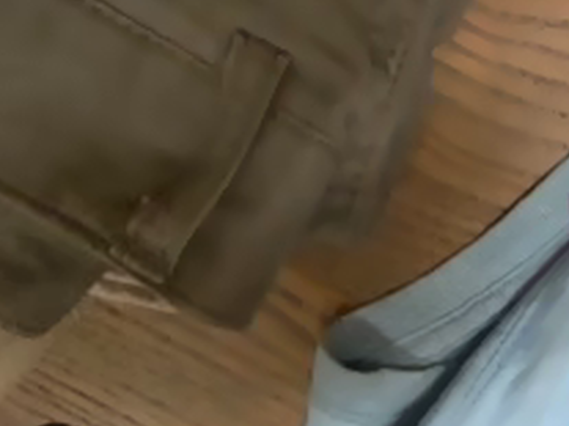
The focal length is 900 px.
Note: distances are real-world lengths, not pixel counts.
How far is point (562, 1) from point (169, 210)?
126 millimetres

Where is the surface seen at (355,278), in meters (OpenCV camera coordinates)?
(0.020, 0.018, 0.251)

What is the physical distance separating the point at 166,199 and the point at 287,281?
0.309 ft

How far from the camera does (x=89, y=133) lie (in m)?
0.171

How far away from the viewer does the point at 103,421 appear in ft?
0.882

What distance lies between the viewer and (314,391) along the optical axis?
0.845ft

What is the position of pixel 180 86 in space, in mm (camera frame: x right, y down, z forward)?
(-17, -22, 166)

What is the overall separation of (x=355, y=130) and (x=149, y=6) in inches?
1.64

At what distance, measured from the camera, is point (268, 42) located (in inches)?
6.37

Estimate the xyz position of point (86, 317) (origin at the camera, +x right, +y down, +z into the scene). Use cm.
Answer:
(-5.0, 2.8, 26.4)

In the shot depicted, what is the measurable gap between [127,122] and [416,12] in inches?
2.17

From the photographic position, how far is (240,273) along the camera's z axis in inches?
6.53

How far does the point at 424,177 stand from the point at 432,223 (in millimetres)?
13

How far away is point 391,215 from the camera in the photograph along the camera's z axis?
24.7 cm

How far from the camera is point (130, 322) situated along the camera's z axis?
26.3 centimetres

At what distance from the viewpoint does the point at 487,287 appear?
24.5 centimetres

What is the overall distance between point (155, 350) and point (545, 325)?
10.7 centimetres

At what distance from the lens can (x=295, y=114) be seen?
16.2 centimetres
